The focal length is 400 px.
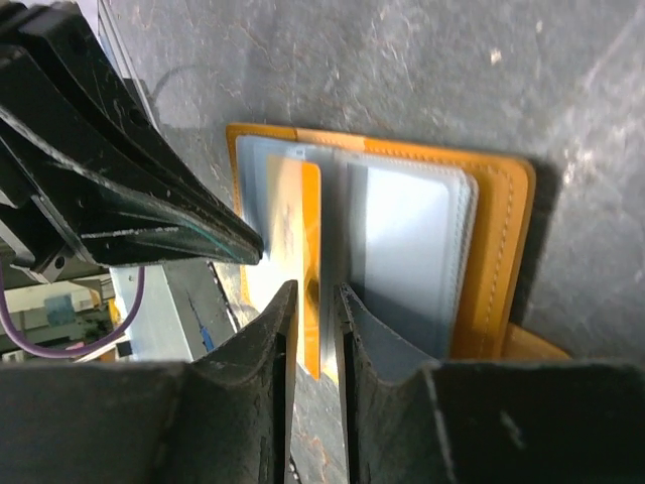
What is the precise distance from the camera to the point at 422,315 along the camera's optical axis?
11.6cm

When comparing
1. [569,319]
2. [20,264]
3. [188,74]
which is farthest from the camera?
[188,74]

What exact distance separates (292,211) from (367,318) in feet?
0.226

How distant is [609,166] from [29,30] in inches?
6.92

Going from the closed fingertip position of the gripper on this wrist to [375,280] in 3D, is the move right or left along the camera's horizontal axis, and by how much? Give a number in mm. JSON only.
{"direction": "right", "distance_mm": 20}

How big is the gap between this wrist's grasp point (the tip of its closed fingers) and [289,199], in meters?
0.039

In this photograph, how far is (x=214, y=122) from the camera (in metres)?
0.253

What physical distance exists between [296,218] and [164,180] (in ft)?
0.197

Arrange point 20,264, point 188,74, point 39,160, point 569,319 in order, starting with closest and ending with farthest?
point 569,319, point 39,160, point 20,264, point 188,74

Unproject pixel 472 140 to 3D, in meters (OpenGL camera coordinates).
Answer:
(0.040, 0.027, -0.104)

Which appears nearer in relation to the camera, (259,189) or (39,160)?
(39,160)

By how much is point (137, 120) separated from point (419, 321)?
0.454 ft

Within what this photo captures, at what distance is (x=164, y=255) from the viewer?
0.196m

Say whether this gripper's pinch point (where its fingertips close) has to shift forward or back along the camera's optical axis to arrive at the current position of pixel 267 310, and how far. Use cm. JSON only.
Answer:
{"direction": "back", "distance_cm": 3.5}

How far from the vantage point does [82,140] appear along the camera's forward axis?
143 millimetres

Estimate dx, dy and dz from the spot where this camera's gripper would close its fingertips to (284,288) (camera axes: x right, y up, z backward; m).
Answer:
(-0.010, 0.002, 0.014)

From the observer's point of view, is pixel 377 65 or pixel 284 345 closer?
pixel 284 345

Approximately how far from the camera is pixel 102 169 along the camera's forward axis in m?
0.148

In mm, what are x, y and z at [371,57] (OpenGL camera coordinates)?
(17, 61, -130)

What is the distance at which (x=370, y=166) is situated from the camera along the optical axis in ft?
0.415

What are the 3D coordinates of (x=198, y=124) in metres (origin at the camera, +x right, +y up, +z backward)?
(-0.087, 0.084, -0.278)

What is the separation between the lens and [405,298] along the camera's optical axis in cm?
12.2

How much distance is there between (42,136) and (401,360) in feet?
0.446

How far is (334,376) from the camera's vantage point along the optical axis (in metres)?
0.171

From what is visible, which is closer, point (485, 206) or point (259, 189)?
point (485, 206)

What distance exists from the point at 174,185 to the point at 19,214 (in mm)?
68

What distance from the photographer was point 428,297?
11.3 cm
